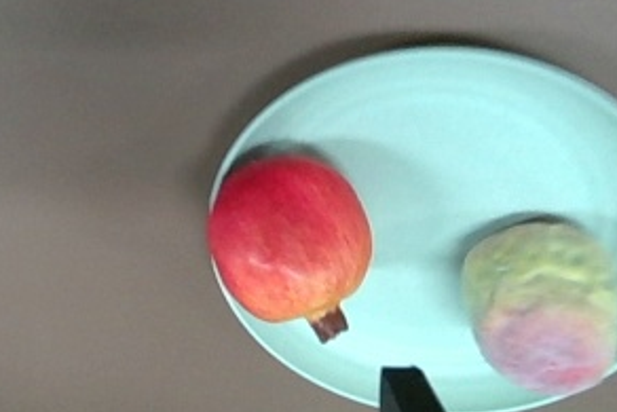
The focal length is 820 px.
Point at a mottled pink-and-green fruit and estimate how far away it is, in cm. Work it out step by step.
Pixel: (541, 305)
Edge pixels: (521, 223), (570, 393)
Size in the image = sqrt((570 - 521)**2 + (393 - 223)**2) = 177 px
Real size ~ 7.7 cm
Distance from the camera = focal length * real size / size in the image = 820 * 7.7 / 177 = 35.7 cm
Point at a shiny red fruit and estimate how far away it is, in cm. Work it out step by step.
Pixel: (290, 235)
Edge pixels: (261, 321), (318, 157)
Size in the image = sqrt((318 - 261)**2 + (321 - 157)**2) = 174 px
Real size ~ 8.1 cm
Distance from the camera = focal length * real size / size in the image = 820 * 8.1 / 174 = 38.2 cm
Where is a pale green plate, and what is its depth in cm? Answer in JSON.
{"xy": [463, 127], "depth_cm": 37.8}
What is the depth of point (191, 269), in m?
0.460
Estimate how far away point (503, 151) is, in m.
0.379
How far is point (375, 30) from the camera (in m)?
0.369
